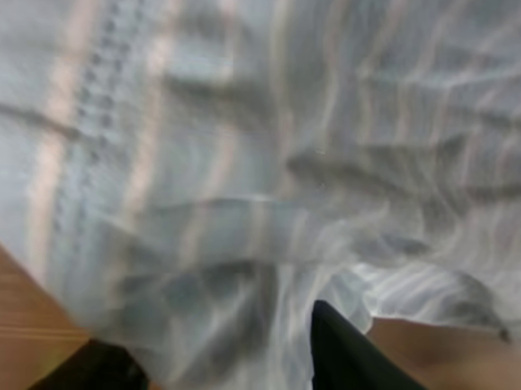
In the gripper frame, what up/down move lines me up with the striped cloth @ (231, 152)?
1.7 in up
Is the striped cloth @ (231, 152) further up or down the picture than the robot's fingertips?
up
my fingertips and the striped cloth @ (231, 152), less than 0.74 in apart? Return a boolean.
false
